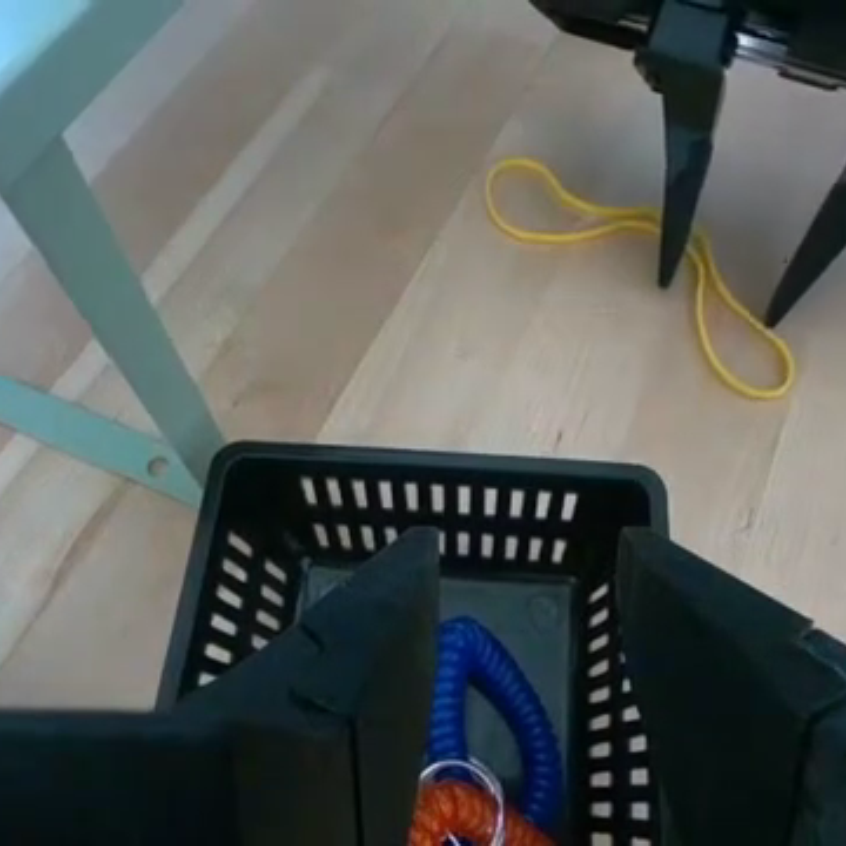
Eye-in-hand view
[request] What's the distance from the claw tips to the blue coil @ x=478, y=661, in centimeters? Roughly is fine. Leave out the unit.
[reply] 10
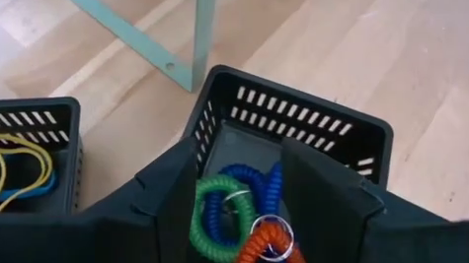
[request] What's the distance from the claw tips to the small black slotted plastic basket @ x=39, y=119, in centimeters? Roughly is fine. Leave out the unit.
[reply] 14
